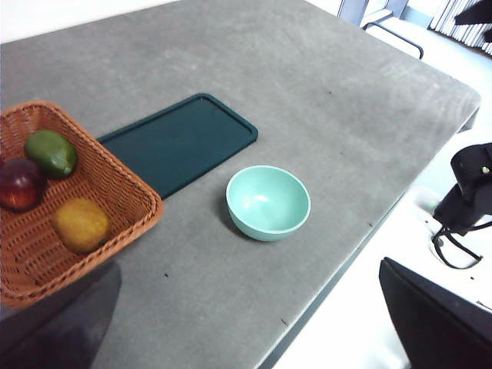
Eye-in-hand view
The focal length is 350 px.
> what's the forward distance to the green fruit at (51, 153) from the fingertips along the approach axis
(Unit: inches)
13.7in
> Along the approach axis only, how far from the fingertips to the golden fruit? (Unit: inches)
10.4in
> gripper to the dark red fruit at (19, 185): go left or go right?
Left
> To grab the brown wicker basket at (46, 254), do I steer left or right?
Left
> how far is the hand from the bowl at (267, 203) at the finger tips
(Unit: inches)
16.0in
